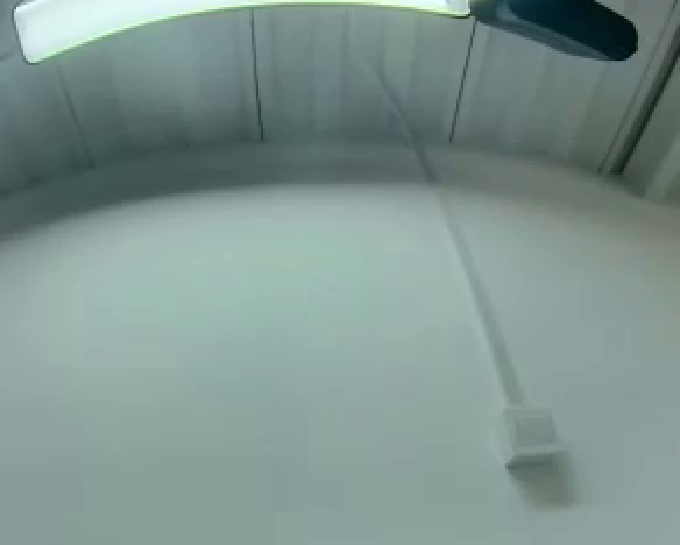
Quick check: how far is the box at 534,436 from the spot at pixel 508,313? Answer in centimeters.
Approximately 31.1 centimeters
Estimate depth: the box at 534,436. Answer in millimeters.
Approximately 418 millimeters
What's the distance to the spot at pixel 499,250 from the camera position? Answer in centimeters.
Approximately 85.0 centimeters
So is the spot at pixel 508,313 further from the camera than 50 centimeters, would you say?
Yep
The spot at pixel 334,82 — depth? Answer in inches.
Approximately 51.1 inches
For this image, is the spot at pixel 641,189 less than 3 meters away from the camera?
Yep
